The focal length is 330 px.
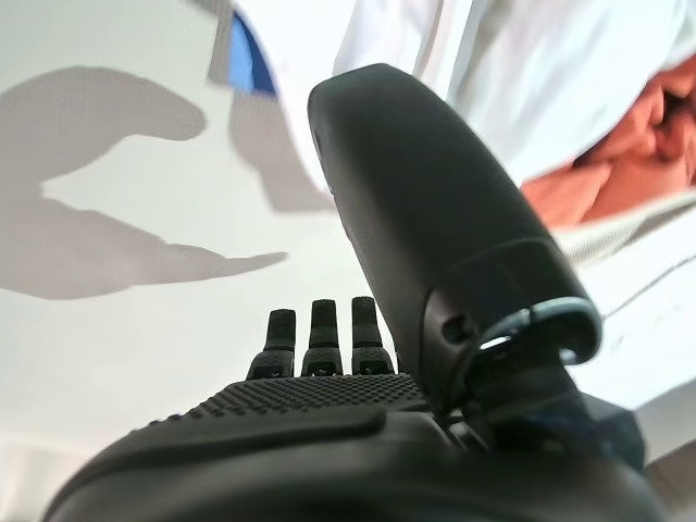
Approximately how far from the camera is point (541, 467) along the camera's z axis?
4.3 cm

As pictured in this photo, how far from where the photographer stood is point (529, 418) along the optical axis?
0.152 feet

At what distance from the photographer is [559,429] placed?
0.151 ft

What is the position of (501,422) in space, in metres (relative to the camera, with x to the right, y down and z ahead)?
(0.022, 0.024, 0.047)

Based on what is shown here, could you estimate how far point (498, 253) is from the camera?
0.051m

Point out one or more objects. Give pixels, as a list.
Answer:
- orange cloth (621, 163)
- white cloth (543, 76)

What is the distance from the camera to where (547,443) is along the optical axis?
0.046 metres

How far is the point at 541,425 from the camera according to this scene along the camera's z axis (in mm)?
46

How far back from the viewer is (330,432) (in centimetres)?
5.1

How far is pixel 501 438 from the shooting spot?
0.047 m

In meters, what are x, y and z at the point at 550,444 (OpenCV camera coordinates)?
(0.029, 0.026, 0.046)
